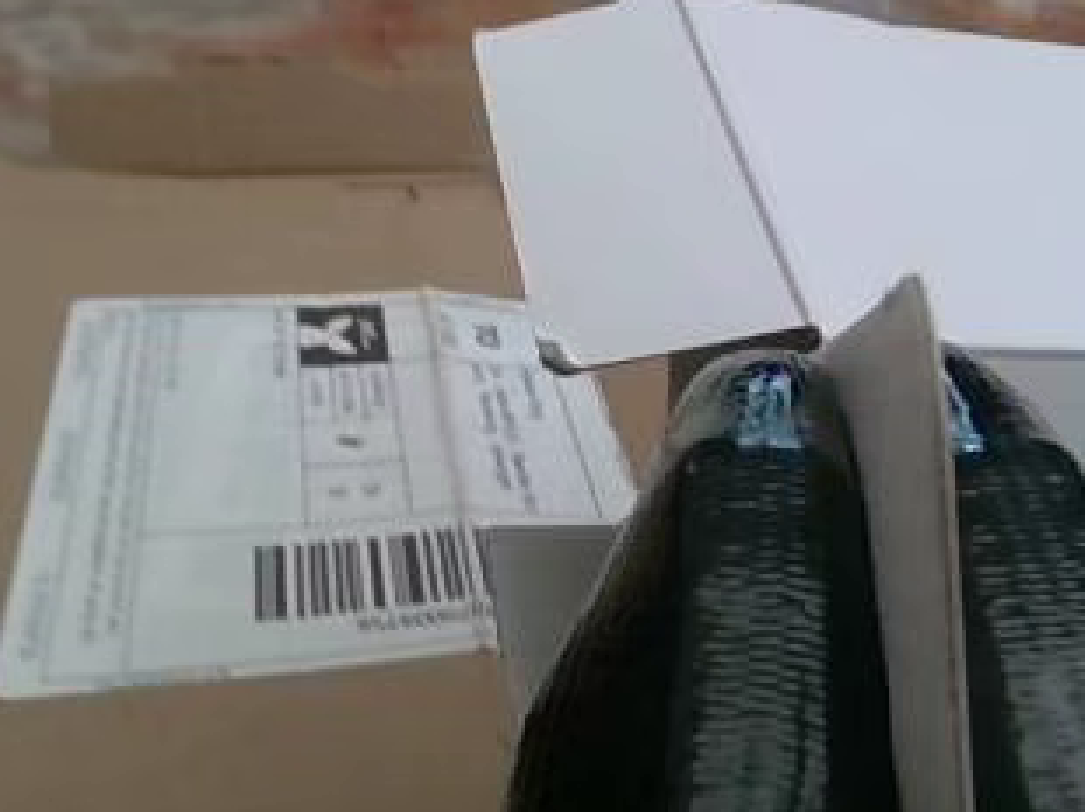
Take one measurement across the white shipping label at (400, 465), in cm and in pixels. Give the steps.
Real size ≈ 9.3 cm
Endpoints: (29, 501), (618, 445)
Size in pixels = sqrt((618 - 29)^2 + (501 - 445)^2) = 592 px
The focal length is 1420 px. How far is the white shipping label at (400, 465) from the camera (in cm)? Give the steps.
Depth = focal length * real size / size in pixels = 1420 * 9.3 / 592 = 22.3 cm
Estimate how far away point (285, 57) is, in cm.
43.5
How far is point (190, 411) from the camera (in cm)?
24.2
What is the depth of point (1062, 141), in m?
0.166
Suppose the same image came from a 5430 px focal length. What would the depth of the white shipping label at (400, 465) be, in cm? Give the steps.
Depth = focal length * real size / size in pixels = 5430 * 9.3 / 592 = 85.3 cm
